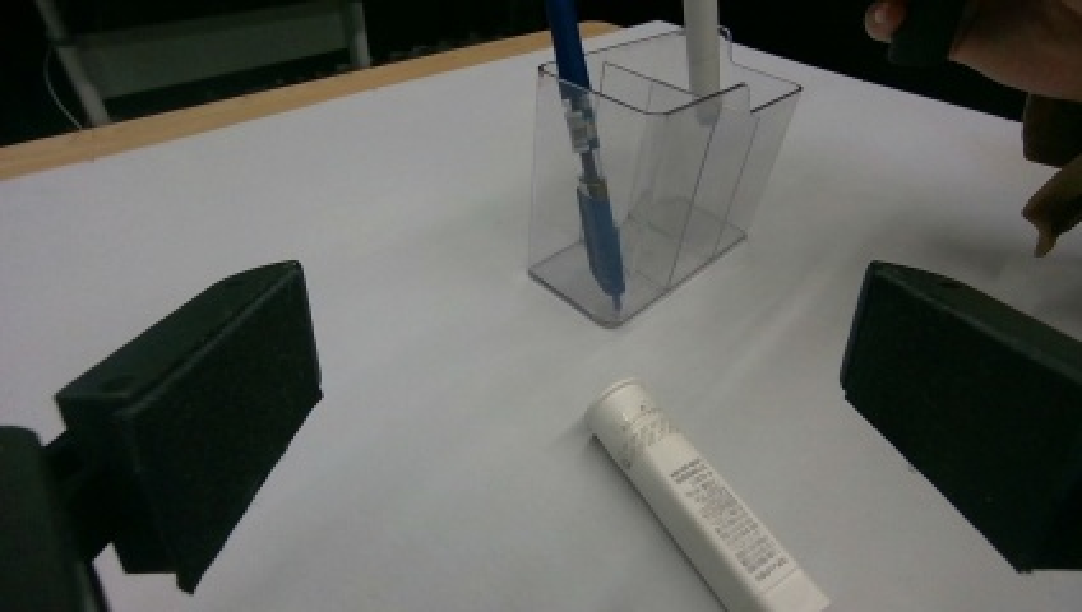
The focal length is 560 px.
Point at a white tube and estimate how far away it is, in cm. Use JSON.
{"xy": [756, 580], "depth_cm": 15.4}
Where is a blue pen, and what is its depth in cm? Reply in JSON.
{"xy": [595, 210], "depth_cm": 22.7}
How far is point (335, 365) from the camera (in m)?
0.231
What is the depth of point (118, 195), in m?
0.315
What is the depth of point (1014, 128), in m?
0.472
